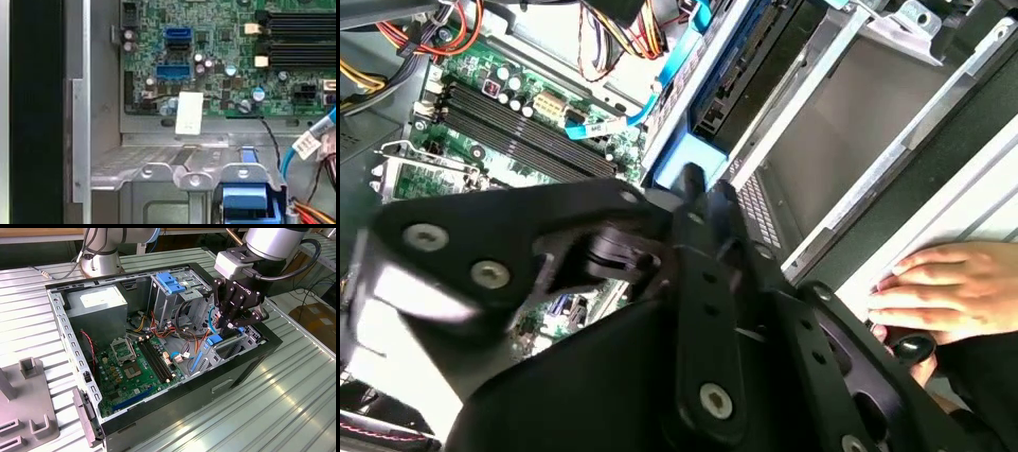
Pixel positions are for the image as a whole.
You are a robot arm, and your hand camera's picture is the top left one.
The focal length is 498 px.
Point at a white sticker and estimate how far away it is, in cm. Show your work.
Position in the image: (187, 114)
Opposite edges: (187, 134), (191, 91)
Size in pixels = sqrt((191 - 187)^2 + (134 - 91)^2) = 43 px
Actual size ≈ 2.4 cm
Distance = focal length * actual size / size in pixels = 498 * 2.4 / 43 = 27.8 cm
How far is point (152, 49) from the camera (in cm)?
32.6
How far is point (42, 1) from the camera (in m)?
0.17
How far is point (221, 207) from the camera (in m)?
0.19
